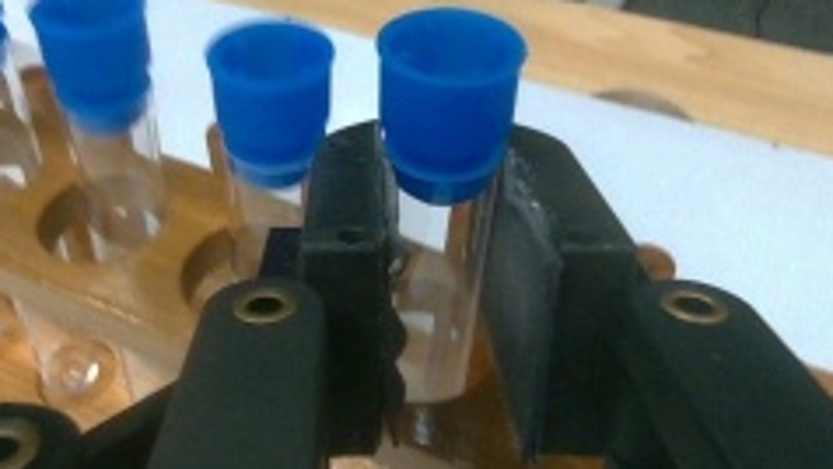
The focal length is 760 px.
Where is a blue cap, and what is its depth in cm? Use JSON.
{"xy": [449, 50], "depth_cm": 7.4}
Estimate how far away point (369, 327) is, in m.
0.075
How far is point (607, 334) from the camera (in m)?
0.074
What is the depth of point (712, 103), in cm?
31.5
